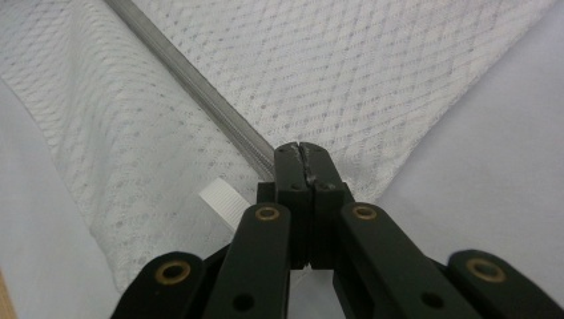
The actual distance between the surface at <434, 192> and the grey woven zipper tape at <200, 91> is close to 4.0 inches.
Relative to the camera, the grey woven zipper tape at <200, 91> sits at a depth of 4.9 inches.
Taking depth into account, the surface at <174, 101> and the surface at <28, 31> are 5.2 inches apart.
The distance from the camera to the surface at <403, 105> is 4.7 inches.
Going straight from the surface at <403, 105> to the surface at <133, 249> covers 4.4 inches.
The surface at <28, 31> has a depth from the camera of 6.8 inches.
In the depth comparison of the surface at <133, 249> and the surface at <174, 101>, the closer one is the surface at <133, 249>.
